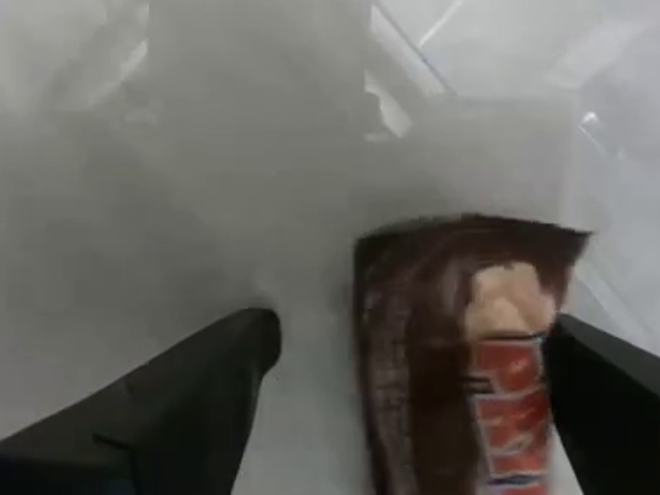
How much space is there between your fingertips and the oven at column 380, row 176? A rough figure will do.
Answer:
can't see any oven
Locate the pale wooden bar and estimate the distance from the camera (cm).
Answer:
not in the image
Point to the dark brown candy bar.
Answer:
column 463, row 408
